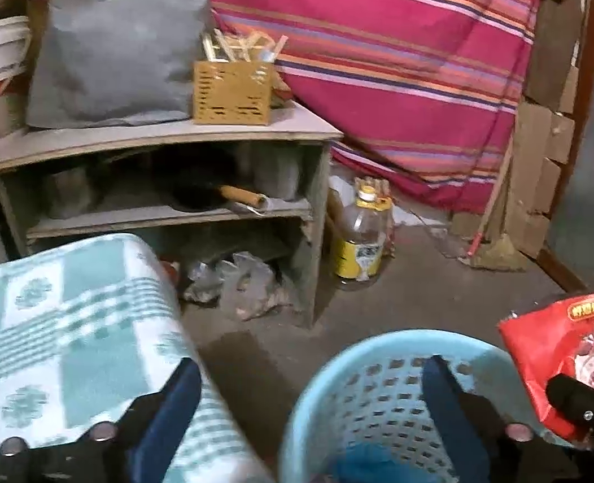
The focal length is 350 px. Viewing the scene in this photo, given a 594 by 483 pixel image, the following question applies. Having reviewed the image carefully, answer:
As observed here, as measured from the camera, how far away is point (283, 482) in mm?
163

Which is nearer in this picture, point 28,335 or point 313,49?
point 28,335

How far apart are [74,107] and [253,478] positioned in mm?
824

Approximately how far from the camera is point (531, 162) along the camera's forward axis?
127.8 centimetres

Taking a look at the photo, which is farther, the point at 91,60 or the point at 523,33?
the point at 523,33

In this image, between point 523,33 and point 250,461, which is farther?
point 523,33

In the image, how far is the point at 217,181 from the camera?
0.723 metres

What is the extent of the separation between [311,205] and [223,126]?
0.268 metres

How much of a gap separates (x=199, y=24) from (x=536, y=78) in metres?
1.387

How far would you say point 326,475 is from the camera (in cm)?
30.8

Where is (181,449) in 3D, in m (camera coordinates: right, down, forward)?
(-0.078, 0.135, 0.191)

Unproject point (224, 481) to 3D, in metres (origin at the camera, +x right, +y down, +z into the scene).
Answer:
(-0.047, 0.146, 0.175)

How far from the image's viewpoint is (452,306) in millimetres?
1095

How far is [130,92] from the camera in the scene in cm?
62.1

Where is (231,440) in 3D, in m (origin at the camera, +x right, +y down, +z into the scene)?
(-0.046, 0.133, 0.206)

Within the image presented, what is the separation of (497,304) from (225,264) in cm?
96.2

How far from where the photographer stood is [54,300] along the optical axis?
29.9 cm

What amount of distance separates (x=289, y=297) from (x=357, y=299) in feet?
0.755

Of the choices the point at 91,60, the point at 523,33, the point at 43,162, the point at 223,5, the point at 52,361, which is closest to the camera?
the point at 52,361

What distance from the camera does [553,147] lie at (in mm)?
1207

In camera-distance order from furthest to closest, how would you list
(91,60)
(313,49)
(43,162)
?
(313,49) > (43,162) > (91,60)

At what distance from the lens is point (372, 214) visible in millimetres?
1041

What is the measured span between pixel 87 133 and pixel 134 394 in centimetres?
62.8
